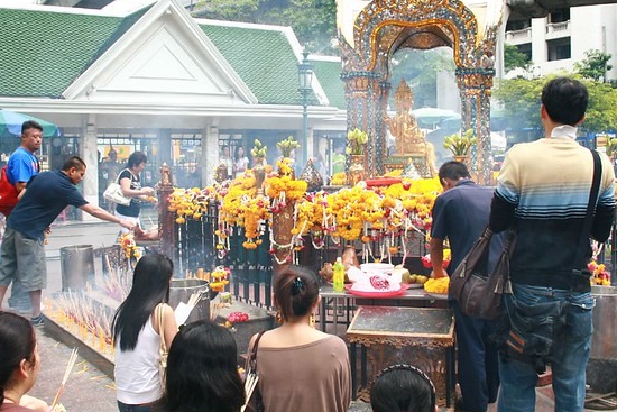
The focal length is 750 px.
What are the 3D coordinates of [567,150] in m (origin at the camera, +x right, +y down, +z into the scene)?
(1.34, -0.29, 3.86)

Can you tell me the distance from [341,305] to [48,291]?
472 centimetres

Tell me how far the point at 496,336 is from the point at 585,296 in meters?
0.51

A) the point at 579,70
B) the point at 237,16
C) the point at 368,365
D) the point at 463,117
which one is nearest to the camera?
the point at 368,365

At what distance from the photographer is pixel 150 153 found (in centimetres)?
2425

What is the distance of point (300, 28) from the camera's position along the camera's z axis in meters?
31.5

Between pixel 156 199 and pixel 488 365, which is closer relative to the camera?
pixel 488 365

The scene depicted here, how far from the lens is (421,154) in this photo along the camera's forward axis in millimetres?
12811

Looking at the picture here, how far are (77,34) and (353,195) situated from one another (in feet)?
62.0

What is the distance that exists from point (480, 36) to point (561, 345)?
8.50 meters

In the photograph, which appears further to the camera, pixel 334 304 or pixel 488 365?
pixel 334 304

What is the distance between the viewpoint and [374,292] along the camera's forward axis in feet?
20.4

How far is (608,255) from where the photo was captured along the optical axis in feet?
32.7

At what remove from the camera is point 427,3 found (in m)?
11.7

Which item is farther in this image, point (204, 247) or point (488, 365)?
point (204, 247)

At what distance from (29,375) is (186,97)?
21.0 m

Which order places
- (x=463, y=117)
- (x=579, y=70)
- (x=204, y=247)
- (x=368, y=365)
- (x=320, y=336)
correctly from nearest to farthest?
(x=320, y=336) → (x=368, y=365) → (x=204, y=247) → (x=463, y=117) → (x=579, y=70)

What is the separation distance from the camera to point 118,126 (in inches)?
907

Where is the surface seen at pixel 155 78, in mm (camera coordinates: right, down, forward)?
(-4701, -3929, 22832)

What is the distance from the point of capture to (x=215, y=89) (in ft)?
78.2

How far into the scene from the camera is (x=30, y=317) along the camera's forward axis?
8561 millimetres

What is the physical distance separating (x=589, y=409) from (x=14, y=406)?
178 inches

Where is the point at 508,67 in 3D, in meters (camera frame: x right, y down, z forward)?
(12.76, -8.80, 47.30)
